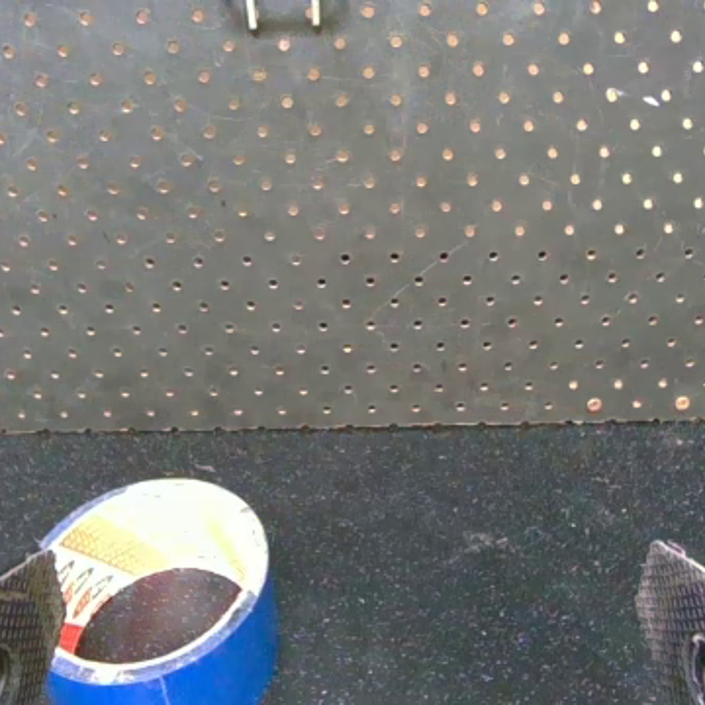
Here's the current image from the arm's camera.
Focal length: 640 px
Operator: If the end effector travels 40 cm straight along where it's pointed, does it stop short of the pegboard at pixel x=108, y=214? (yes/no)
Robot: no
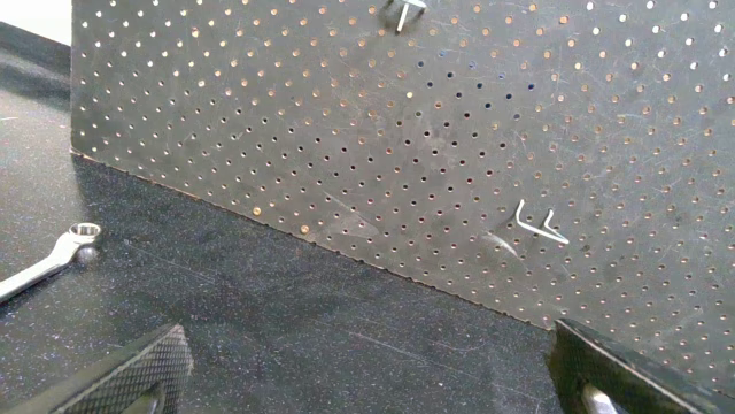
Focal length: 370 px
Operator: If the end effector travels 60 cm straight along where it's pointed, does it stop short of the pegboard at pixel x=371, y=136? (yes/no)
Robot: no
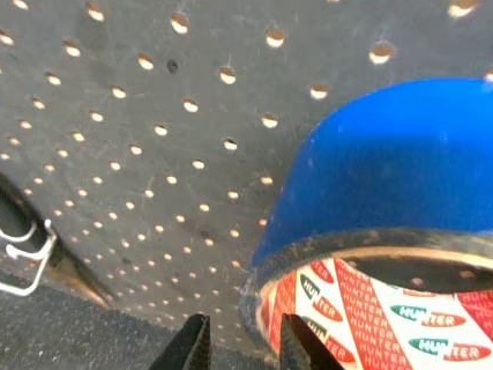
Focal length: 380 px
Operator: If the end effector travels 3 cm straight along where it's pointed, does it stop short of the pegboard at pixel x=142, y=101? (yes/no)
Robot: yes
